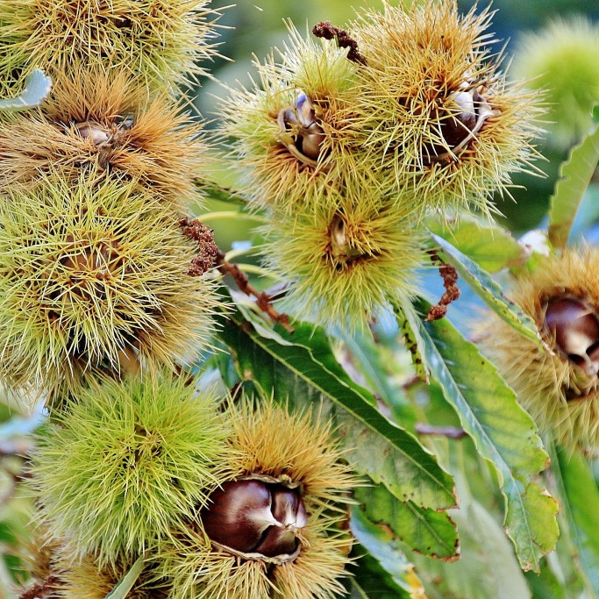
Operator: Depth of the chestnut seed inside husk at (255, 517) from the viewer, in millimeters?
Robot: Roughly 331 millimeters
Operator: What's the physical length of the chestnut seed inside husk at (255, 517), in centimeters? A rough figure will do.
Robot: Roughly 3 centimeters
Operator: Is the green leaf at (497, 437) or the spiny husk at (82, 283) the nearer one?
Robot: The spiny husk
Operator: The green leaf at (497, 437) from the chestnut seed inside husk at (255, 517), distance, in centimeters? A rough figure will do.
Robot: Roughly 9 centimeters
